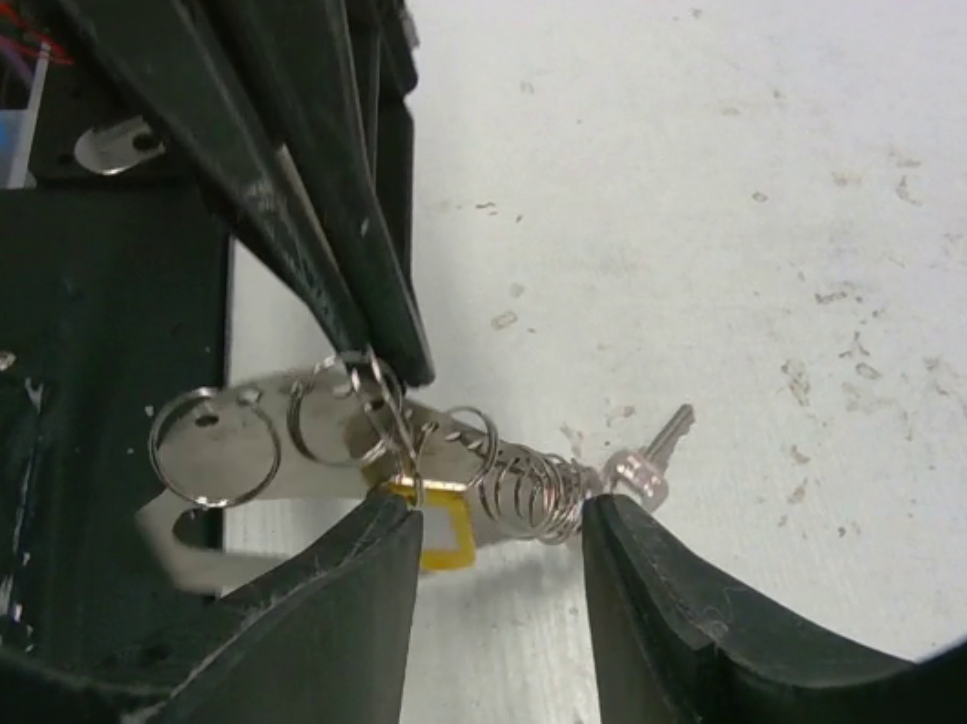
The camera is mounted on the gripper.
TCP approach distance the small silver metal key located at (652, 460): 10cm
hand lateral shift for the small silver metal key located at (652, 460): right 5cm
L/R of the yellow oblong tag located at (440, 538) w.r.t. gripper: left
